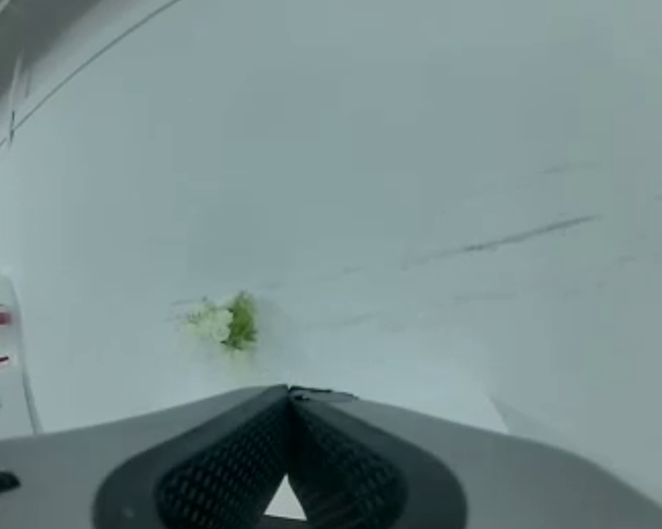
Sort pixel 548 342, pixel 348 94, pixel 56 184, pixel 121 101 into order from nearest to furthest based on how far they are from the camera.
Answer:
pixel 548 342 → pixel 348 94 → pixel 121 101 → pixel 56 184

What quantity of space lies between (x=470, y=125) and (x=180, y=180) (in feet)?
2.522

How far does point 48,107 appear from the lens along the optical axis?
1035 millimetres

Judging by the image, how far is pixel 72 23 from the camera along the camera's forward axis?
107.6 centimetres

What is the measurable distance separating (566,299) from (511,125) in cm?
38.5

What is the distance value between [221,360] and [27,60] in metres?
2.390

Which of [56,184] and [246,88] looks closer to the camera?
[246,88]

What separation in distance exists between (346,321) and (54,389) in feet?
4.220

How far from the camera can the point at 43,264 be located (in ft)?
3.210

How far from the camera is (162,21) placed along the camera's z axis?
852mm

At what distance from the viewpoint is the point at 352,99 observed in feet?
2.254

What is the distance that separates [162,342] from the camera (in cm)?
80.5

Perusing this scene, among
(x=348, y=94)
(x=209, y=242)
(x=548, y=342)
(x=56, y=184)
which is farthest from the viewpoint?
(x=56, y=184)

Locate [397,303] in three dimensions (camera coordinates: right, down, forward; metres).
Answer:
(0.142, 0.083, 0.661)

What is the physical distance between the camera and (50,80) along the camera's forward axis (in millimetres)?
1049

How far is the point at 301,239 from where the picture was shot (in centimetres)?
71.1

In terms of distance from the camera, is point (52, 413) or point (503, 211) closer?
point (503, 211)

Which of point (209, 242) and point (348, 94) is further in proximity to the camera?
point (209, 242)

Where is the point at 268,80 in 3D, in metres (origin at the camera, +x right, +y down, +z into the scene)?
(-0.160, -0.500, 0.738)

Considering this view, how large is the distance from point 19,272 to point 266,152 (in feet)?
4.587

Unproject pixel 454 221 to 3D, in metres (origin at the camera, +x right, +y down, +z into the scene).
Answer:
(0.262, -0.087, 0.636)

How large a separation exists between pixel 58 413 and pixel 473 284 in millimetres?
1594

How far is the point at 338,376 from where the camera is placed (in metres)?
0.689
